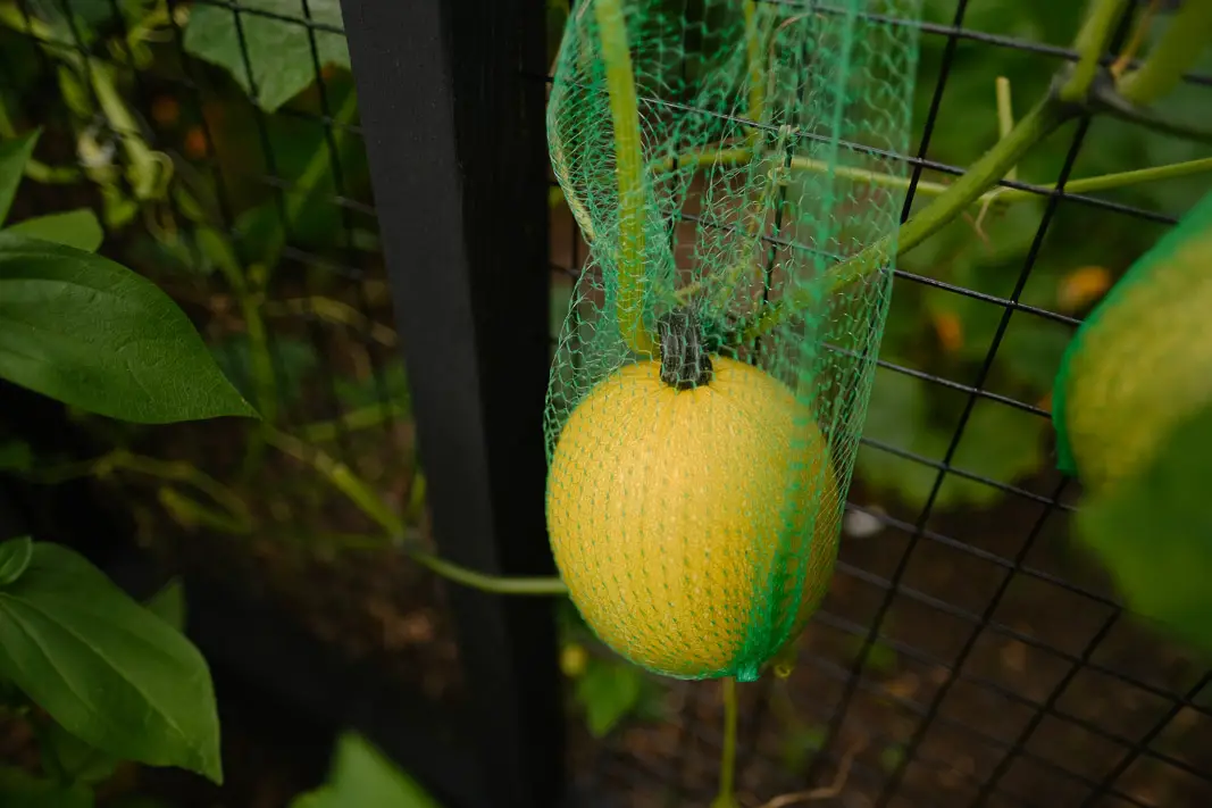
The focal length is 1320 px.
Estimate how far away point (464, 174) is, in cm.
72.8
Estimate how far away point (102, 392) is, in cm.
71.8
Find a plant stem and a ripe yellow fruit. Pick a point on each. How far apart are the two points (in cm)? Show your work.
Plant stem: at (929, 213), depth ≈ 59.6 cm
Ripe yellow fruit: at (692, 516), depth ≈ 61.1 cm
Gap across the image ≈ 17.4 cm
Depth gap = 61.1 - 59.6 = 1.5 cm
Distance = √(gap across the image² + depth gap²) = √(17.4² + 1.5²) = 17.5 cm
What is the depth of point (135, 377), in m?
0.717
